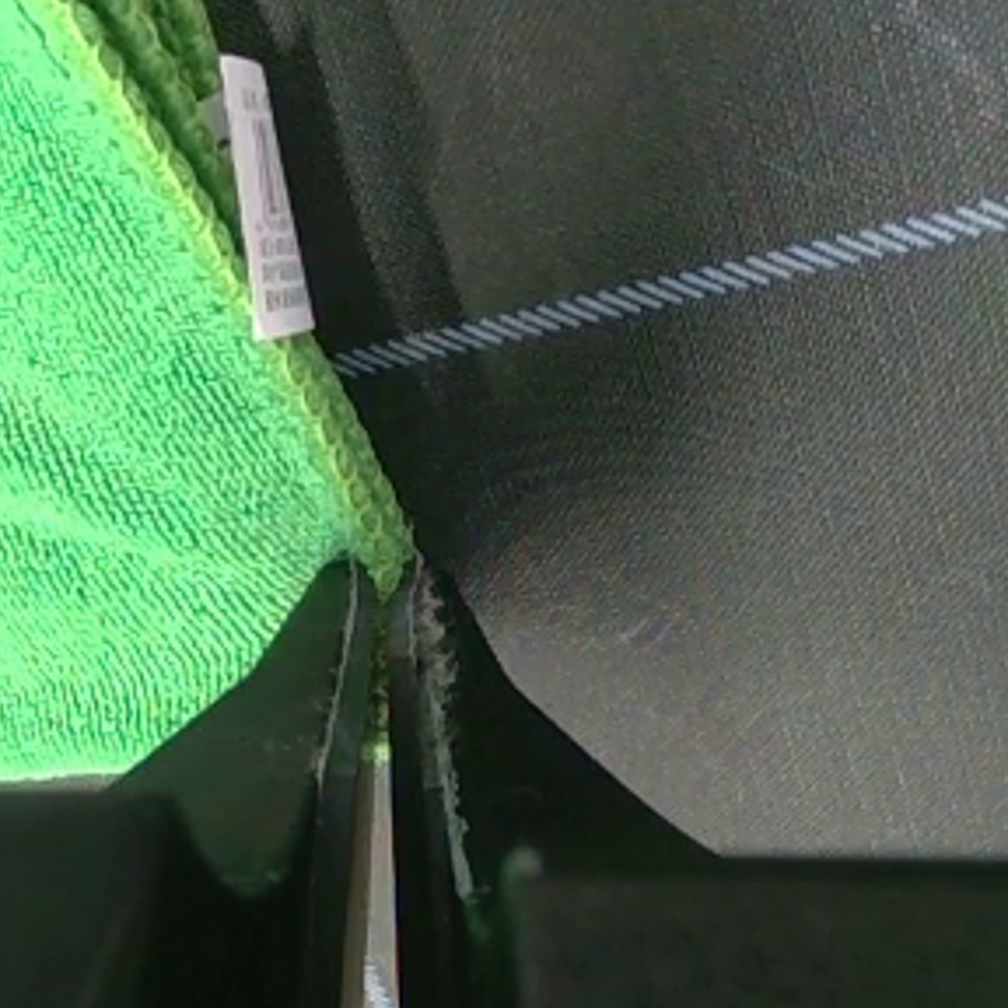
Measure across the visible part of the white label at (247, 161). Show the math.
Real span: about 2.7 cm
Opposite edges: (226, 56), (284, 338)
Apparent span = sqrt((284 - 226)^2 + (338 - 56)^2) = 288 px
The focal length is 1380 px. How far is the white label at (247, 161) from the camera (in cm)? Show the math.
Depth = focal length * real span / apparent span = 1380 * 2.7 / 288 = 12.9 cm
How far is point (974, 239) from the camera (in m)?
0.120
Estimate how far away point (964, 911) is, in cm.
3.3
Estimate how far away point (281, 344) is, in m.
0.137
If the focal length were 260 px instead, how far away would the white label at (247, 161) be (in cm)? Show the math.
Depth = focal length * real span / apparent span = 260 * 2.7 / 288 = 2.4 cm
